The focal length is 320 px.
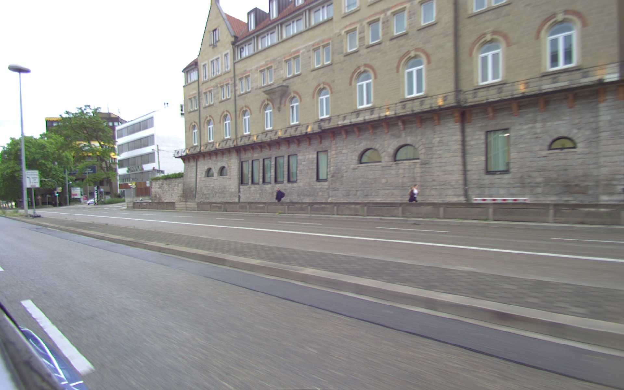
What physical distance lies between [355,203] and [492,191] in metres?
7.37

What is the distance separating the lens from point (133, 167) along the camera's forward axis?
68.4m

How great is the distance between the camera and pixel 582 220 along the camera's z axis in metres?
12.3

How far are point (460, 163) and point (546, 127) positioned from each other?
4.15 m

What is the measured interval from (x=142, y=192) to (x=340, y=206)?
58.2 meters

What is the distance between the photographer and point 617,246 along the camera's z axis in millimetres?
8305

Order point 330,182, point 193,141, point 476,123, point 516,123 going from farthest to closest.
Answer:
point 193,141 → point 330,182 → point 476,123 → point 516,123

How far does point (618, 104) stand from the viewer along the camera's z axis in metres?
14.2

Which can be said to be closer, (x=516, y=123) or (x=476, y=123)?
(x=516, y=123)

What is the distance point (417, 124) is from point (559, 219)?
360 inches

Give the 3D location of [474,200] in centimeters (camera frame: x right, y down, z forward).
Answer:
(932, 37, 1809)

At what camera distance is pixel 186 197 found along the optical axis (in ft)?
128

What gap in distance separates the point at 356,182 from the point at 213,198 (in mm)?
18398

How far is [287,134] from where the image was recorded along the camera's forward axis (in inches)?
1106

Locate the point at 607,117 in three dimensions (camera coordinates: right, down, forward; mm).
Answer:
(13381, -3308, 14461)

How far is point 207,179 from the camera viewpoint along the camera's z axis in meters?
35.8

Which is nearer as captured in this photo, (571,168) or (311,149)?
(571,168)

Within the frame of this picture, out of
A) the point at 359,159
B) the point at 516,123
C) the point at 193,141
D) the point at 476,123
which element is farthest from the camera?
the point at 193,141

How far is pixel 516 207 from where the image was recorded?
13.7m

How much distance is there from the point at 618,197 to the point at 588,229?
13.3 ft

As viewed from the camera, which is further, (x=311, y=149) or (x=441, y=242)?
(x=311, y=149)

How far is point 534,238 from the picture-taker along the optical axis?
32.6 ft

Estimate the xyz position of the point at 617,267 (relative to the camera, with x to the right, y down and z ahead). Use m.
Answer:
(5.61, 1.30, 5.85)
